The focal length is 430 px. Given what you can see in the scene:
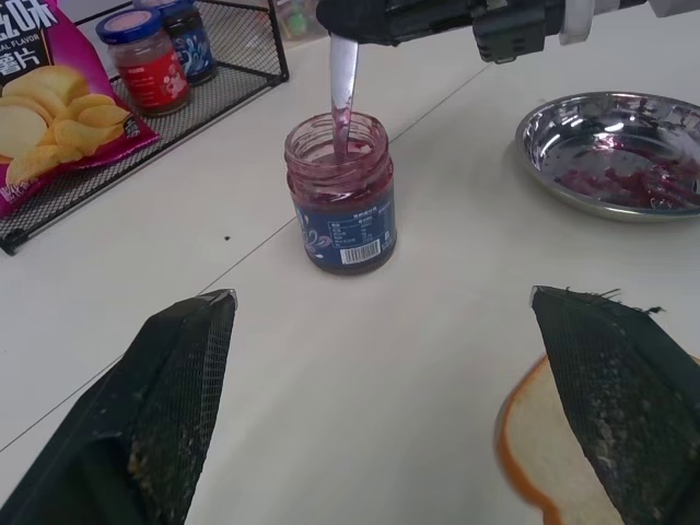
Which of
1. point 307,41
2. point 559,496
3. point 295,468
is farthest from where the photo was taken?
point 307,41

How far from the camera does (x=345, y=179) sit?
8.33 inches

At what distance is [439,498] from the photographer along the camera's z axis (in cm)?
17.4

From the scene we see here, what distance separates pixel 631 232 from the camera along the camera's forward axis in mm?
258

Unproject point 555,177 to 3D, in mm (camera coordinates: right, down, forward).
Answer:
(139, -60, 294)

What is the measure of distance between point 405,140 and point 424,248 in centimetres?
12.5

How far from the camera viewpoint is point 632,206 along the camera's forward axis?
10.48 inches

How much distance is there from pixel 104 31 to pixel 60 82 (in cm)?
9.7

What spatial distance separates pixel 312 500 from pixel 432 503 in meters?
0.05

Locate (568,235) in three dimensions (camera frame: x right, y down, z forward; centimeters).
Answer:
(13.3, -1.8, 26.3)

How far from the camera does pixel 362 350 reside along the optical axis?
226 mm

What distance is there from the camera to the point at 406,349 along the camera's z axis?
0.733 ft

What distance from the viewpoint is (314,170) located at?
0.682 feet

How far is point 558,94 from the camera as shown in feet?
1.24

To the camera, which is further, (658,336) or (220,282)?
(220,282)

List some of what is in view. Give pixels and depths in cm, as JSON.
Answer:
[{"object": "steel dish", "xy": [613, 154], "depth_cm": 30.1}, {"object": "spoon", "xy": [342, 86], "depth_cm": 21.9}]

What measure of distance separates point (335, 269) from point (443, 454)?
116 millimetres

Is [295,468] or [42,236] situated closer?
[295,468]
